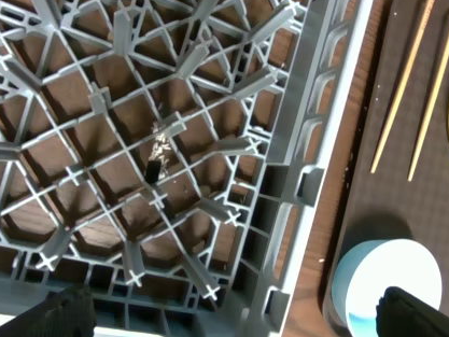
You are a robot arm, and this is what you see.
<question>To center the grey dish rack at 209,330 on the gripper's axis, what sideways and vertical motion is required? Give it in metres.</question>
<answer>0.023 meters to the left, 0.169 meters down</answer>
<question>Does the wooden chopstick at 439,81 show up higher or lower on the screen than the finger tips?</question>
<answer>higher</answer>
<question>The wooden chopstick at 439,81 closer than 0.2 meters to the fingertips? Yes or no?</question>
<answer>no</answer>
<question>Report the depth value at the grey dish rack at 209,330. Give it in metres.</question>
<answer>approx. 0.292 meters</answer>
